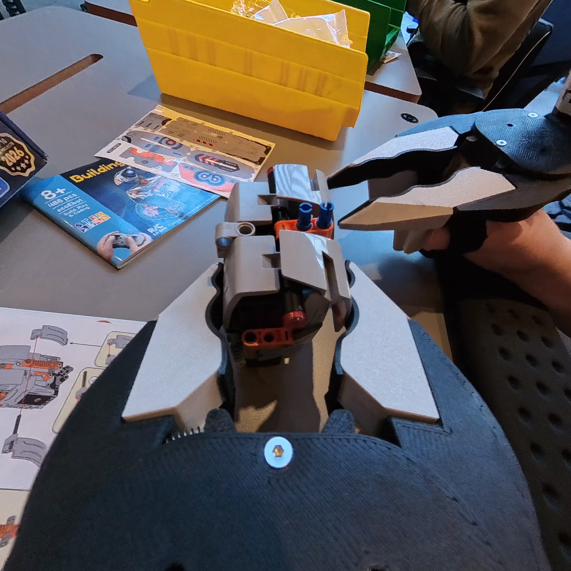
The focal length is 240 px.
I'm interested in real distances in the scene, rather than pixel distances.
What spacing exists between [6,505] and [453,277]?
34.5 centimetres

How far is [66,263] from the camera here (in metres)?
0.191

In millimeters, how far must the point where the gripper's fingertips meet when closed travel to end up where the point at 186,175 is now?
187

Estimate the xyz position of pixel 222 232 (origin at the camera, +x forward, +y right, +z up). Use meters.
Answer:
(0.091, -0.024, 0.020)

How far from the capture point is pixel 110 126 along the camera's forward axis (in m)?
0.290

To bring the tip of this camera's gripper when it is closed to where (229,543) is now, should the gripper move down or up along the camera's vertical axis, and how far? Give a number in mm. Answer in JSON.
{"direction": "down", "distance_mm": 57}

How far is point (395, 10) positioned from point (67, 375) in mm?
953

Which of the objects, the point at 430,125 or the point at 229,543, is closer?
the point at 229,543

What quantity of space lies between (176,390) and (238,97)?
15.41 inches

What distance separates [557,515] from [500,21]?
3.252ft

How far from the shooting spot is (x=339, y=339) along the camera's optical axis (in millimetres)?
82

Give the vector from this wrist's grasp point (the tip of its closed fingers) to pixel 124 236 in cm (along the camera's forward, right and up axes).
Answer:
(5.4, -13.8, 2.8)

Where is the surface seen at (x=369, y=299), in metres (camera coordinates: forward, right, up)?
(0.100, 0.035, -0.006)

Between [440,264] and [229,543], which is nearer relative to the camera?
[229,543]

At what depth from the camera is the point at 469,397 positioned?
64 mm

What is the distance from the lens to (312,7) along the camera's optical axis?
376mm

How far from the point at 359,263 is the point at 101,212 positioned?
24.7 cm

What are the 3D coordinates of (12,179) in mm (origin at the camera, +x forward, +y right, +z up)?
(188, -214, 83)

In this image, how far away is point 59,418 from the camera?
140 millimetres

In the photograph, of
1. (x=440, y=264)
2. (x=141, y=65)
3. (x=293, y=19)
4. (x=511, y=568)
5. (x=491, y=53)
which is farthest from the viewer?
(x=491, y=53)

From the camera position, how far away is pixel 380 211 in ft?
0.482

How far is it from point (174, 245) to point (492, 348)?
0.281 meters

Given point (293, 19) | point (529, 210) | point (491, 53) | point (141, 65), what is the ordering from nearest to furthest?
point (529, 210), point (293, 19), point (141, 65), point (491, 53)

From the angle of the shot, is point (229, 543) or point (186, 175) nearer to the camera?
point (229, 543)

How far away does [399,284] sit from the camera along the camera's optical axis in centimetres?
23.8

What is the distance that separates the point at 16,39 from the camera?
0.355 metres

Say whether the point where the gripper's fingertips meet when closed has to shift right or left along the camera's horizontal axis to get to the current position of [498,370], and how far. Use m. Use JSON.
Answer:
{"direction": "right", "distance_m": 0.164}
